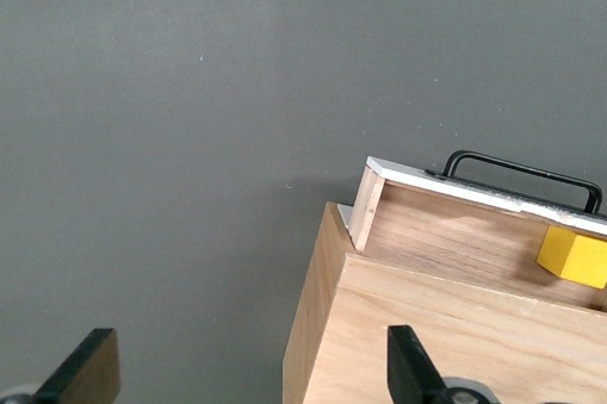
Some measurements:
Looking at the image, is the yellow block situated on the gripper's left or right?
Right.

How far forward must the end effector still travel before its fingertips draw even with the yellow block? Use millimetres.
295 mm.

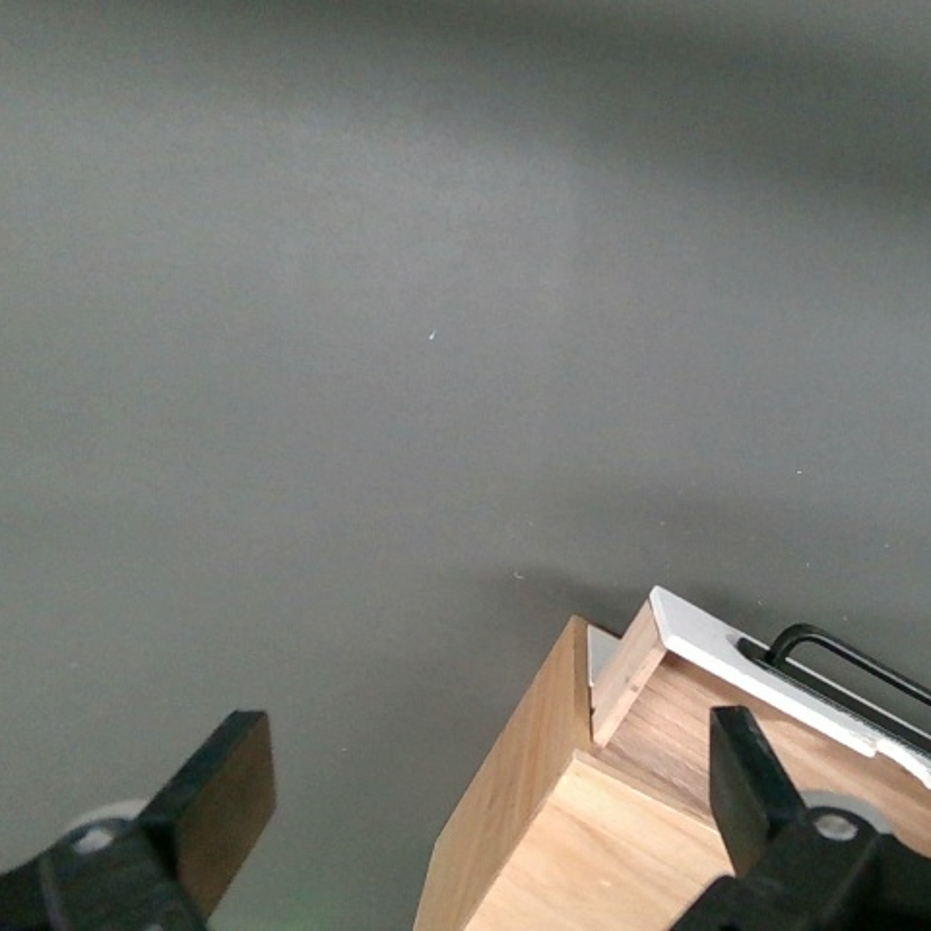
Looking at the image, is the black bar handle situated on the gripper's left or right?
Right.

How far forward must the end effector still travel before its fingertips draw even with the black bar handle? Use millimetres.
284 mm.

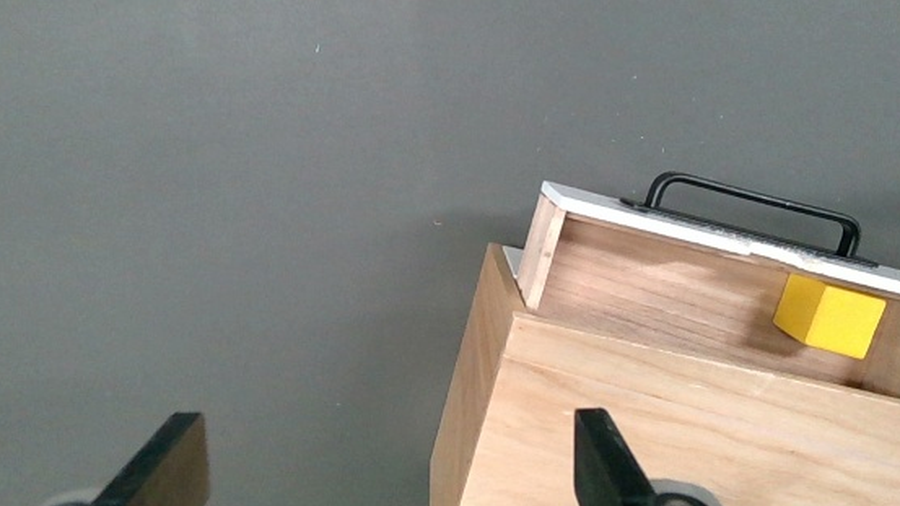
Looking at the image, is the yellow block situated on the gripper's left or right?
Right.

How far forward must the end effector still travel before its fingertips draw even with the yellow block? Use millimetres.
297 mm.

